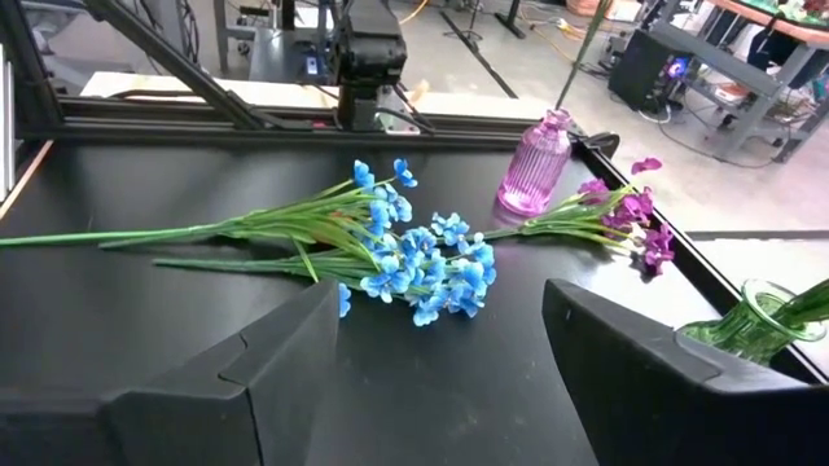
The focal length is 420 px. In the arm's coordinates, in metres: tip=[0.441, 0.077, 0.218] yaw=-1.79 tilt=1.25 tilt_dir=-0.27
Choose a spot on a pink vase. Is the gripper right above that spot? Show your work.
Pink vase: pixel (534, 165)
Where the gripper would land: below the picture
Error right in the picture ≈ 0.154 m
Error up in the picture ≈ 0.350 m
Picture right, in the arm's axes = (cos(yaw), sin(yaw)) = (cos(-1.79), sin(-1.79)) = (-0.217, -0.976)
Picture up, in the arm's axes = (-sin(yaw), cos(yaw)) = (0.976, -0.217)
Move = error right × picture right + error up × picture up = 0.154 × (-0.217, -0.976) + 0.350 × (0.976, -0.217) = (0.308, -0.226) m
New position = tip + move = (0.441, 0.077) + (0.308, -0.226) = (0.749, -0.149) m
Distance to move = √(0.308² + (-0.226)²) = 0.382 m
Lined up (within 0.02 m)? 0.382 ≥ 0.02, so no
